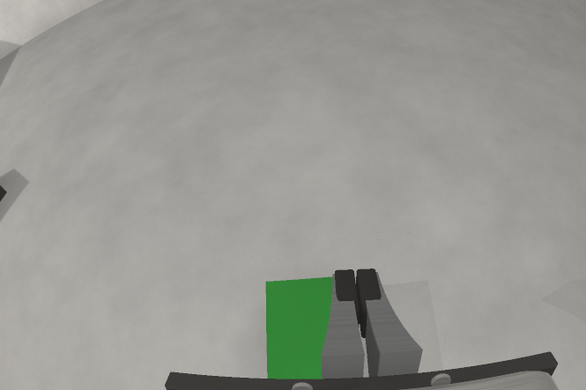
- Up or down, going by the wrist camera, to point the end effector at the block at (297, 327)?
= down
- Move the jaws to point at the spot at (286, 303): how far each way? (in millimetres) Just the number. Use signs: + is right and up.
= [-30, -30]
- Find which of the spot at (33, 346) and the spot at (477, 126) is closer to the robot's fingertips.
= spot at (477, 126)
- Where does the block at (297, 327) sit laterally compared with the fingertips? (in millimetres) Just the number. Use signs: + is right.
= -24
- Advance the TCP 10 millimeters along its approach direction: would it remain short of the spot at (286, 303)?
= yes
